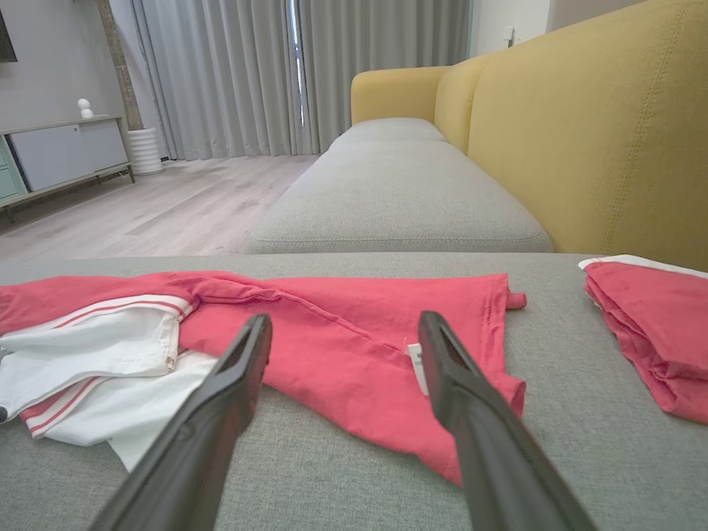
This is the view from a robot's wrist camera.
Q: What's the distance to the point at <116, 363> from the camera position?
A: It's about 233 mm away.
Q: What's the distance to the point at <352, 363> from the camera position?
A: It's about 244 mm away.
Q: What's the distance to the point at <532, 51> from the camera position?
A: It's about 902 mm away.
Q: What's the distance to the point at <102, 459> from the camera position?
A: It's about 191 mm away.
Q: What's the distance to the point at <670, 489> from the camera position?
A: It's about 173 mm away.
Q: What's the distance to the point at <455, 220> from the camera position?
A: It's about 633 mm away.
